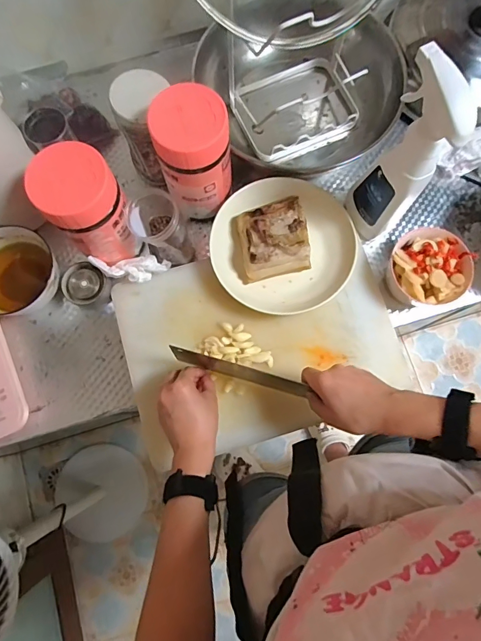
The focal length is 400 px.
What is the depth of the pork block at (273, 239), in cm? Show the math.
Edge pixels: (265, 205), (281, 275)
True size ≈ 10.1 cm
Size in pixels = √((281 - 265)² + (275 - 205)²) = 72 px
Depth = focal length × true size / size in pixels = 400 × 10.1 / 72 = 56.1 cm
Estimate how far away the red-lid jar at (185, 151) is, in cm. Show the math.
Edge pixels: (178, 83), (212, 218)
True size ≈ 18.5 cm
Size in pixels = √((212 - 178)² + (218 - 83)²) = 139 px
Depth = focal length × true size / size in pixels = 400 × 18.5 / 139 = 53.2 cm
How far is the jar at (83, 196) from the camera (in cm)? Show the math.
Edge pixels: (48, 146), (117, 263)
True size ≈ 17.5 cm
Size in pixels = √((117 - 48)² + (263 - 146)²) = 136 px
Depth = focal length × true size / size in pixels = 400 × 17.5 / 136 = 51.5 cm
